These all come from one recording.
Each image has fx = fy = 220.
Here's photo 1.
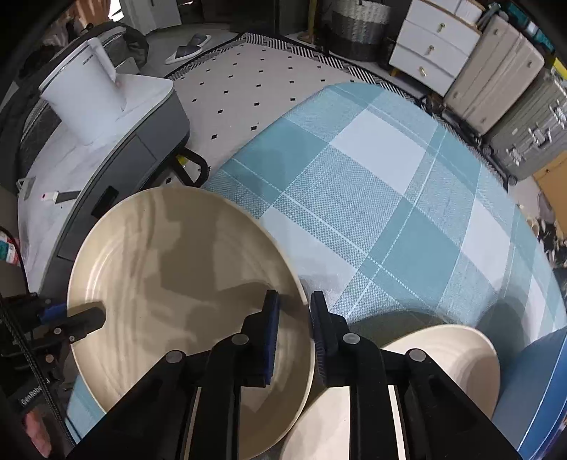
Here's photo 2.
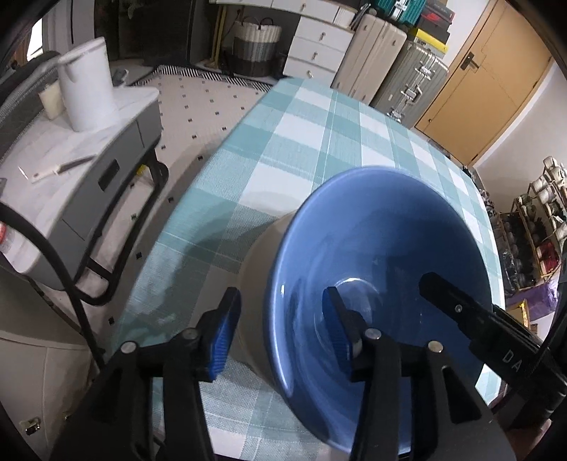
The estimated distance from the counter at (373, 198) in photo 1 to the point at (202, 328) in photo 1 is 0.153 metres.
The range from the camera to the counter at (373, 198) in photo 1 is 0.153 metres.
